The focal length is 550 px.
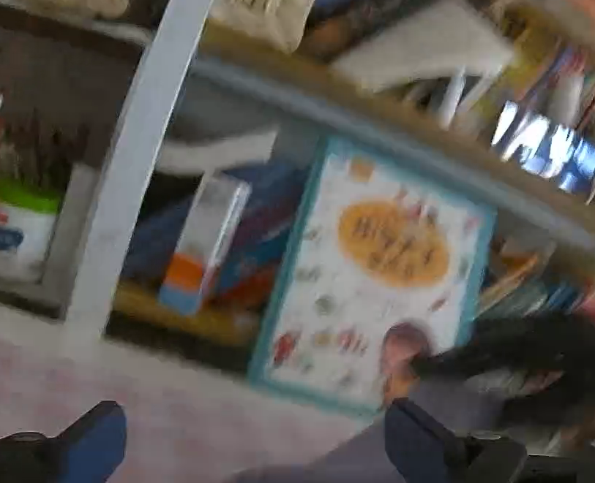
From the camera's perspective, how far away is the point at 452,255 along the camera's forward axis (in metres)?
0.638

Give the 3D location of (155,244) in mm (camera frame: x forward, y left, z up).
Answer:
(581, 154, -2)

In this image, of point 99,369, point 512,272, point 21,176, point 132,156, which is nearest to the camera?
point 99,369

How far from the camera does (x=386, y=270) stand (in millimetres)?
608

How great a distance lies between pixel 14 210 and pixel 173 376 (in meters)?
0.253

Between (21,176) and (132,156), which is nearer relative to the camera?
(132,156)

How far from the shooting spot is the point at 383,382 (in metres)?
0.588

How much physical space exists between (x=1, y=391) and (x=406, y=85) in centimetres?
55.7

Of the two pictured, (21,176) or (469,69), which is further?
(21,176)

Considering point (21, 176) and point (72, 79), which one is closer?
point (21, 176)

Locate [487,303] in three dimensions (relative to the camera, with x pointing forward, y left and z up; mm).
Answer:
(712, -260, -82)

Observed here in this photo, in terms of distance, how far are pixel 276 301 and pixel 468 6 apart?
435 millimetres

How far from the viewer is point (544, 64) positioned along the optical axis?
0.679 m

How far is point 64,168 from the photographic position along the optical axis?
0.660m

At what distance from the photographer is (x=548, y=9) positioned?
2.025ft

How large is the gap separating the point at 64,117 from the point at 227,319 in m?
0.403

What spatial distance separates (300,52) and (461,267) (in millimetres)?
314

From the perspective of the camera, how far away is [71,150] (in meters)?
0.692

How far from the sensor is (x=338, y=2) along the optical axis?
60.2 cm

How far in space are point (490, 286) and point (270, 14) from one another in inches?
17.34

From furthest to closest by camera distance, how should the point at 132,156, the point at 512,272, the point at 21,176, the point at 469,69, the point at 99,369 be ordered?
the point at 512,272 → the point at 21,176 → the point at 469,69 → the point at 132,156 → the point at 99,369

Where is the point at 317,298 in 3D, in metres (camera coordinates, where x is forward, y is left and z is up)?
(0.578, -0.022, -0.060)

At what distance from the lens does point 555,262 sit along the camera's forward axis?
860 millimetres
